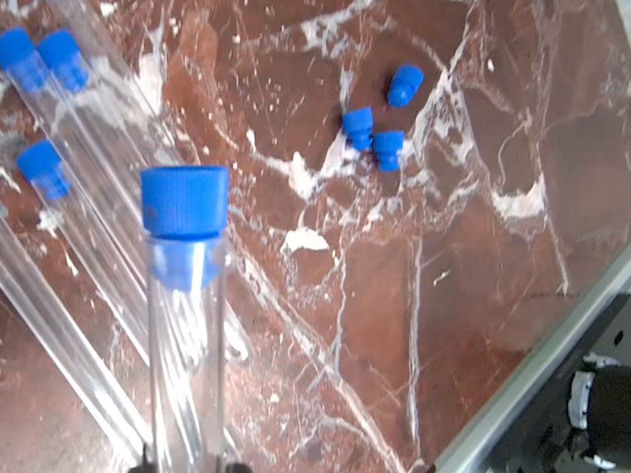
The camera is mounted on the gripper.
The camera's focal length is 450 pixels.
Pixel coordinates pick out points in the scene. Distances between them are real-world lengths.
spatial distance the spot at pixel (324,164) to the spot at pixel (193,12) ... 10 centimetres.
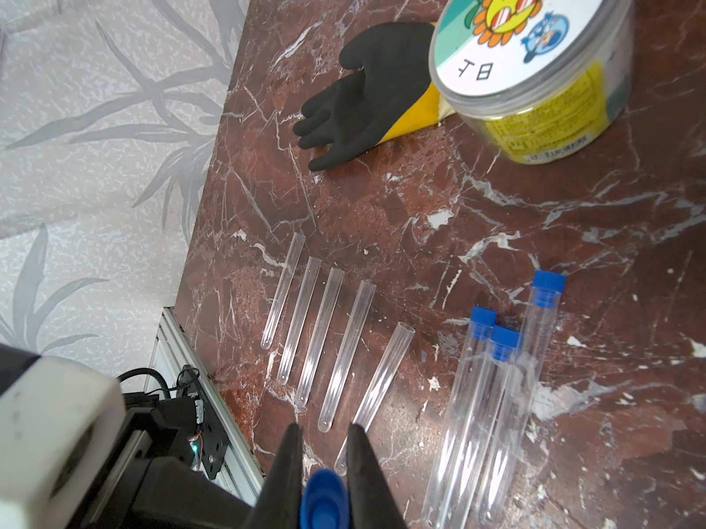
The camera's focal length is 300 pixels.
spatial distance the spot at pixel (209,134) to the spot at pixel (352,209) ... 50 centimetres.
